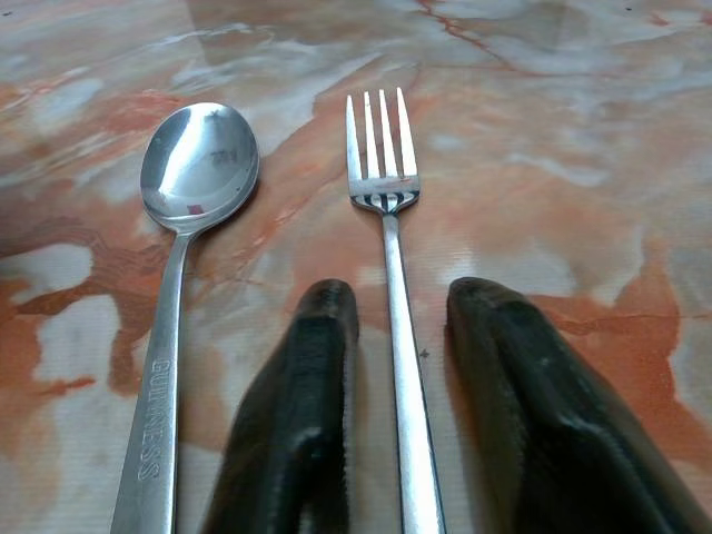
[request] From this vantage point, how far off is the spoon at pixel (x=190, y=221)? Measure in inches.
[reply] 5.4 in
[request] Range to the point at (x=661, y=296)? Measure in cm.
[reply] 11.2 cm
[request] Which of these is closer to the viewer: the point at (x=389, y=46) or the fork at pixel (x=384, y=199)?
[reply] the fork at pixel (x=384, y=199)
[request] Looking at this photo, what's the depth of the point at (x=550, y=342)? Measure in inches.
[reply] 3.0 in
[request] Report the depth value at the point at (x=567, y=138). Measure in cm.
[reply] 16.5 cm
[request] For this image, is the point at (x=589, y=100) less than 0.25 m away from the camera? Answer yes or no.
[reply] yes
